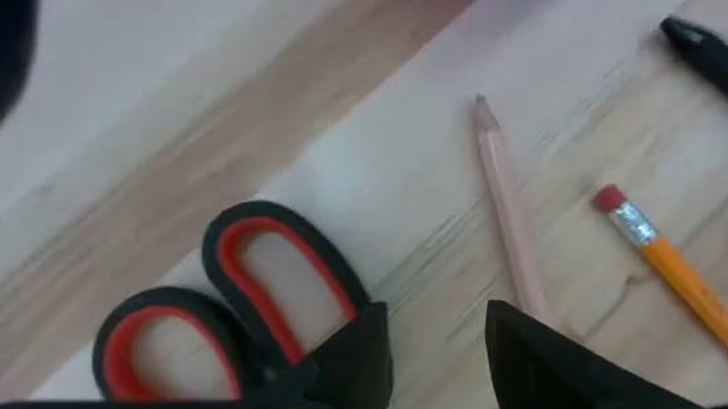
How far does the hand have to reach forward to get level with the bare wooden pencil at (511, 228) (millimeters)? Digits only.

29

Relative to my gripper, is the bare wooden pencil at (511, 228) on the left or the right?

right

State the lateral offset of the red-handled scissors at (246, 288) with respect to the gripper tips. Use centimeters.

left: 5.4

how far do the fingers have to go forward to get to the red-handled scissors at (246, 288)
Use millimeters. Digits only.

13

